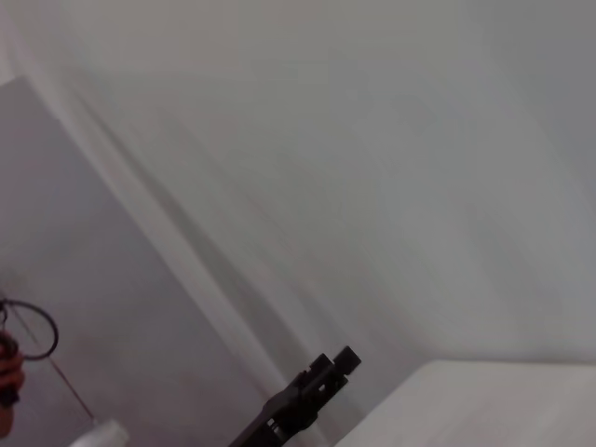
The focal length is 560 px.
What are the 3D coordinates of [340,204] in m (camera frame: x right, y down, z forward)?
(0.046, -0.026, 0.726)

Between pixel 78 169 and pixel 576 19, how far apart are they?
122.0 cm

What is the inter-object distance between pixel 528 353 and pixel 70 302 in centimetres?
105.7

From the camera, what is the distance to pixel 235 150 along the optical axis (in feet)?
2.847

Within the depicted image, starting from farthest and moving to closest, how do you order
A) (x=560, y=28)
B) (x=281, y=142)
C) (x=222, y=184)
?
(x=222, y=184) > (x=281, y=142) > (x=560, y=28)

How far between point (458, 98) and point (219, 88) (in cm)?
40.8

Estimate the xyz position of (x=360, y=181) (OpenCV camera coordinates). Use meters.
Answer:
(0.066, -0.052, 0.662)

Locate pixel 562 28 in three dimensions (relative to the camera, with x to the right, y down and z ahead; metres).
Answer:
(0.173, -0.132, 0.382)

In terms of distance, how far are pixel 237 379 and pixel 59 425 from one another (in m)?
0.404

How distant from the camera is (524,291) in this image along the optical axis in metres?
0.555

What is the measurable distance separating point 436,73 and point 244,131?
38.1 cm

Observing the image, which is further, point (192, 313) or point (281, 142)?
point (192, 313)

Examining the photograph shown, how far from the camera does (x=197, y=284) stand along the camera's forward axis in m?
1.386

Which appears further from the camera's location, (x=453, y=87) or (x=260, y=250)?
(x=260, y=250)

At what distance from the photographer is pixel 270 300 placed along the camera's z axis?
1126 millimetres

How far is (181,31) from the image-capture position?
30.83 inches

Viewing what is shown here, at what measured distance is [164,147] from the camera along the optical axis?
109.2cm

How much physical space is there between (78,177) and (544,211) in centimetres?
115.2

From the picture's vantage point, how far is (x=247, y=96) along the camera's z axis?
2.454ft

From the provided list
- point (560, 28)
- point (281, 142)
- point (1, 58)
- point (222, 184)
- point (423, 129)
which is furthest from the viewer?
point (1, 58)

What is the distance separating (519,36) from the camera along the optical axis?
409 millimetres

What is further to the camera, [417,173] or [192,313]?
[192,313]

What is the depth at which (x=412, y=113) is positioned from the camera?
0.535 m
